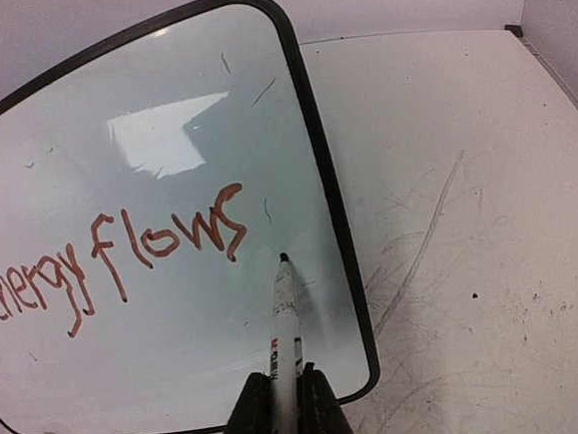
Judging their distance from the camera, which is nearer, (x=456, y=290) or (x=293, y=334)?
(x=293, y=334)

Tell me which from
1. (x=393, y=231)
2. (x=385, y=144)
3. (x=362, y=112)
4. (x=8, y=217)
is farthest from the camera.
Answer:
(x=362, y=112)

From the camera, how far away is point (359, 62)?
410mm

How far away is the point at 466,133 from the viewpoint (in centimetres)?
30.5

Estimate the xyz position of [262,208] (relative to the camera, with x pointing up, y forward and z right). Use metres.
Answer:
(0.003, 0.132, -0.010)

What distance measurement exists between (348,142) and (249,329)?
0.23 metres

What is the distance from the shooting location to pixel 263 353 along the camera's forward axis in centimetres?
15.7

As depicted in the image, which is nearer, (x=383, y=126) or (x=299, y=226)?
(x=299, y=226)

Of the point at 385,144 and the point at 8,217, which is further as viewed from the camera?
the point at 385,144

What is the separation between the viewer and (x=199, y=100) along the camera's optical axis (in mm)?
116

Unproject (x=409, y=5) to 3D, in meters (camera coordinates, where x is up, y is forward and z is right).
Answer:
(0.326, 0.444, 0.187)

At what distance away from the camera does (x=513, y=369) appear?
0.594 feet

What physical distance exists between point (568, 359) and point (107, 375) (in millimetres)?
294

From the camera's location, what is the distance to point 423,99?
13.57 inches

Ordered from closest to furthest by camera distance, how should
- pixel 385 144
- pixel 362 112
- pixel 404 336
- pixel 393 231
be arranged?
pixel 404 336 < pixel 393 231 < pixel 385 144 < pixel 362 112

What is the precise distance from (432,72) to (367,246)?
10.01 inches

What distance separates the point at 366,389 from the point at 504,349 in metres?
0.10

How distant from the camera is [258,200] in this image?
0.428 ft

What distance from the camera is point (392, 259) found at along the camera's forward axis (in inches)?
9.82

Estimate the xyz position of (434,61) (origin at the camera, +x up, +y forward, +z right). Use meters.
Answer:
(0.198, 0.385, 0.186)

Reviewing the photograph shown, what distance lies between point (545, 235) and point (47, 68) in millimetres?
822

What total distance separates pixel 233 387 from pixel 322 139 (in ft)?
0.43

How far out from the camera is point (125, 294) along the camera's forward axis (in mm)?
142
